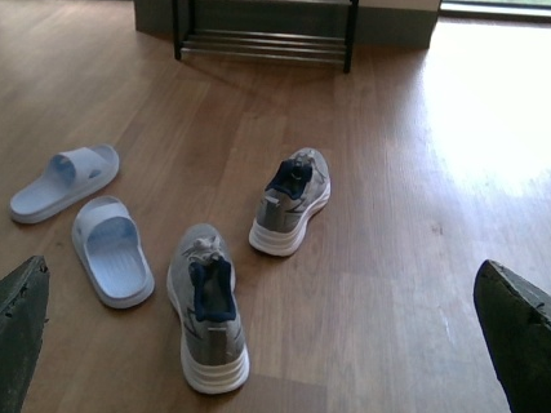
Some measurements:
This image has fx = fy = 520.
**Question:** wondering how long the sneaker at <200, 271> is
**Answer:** It's 0.232m long.

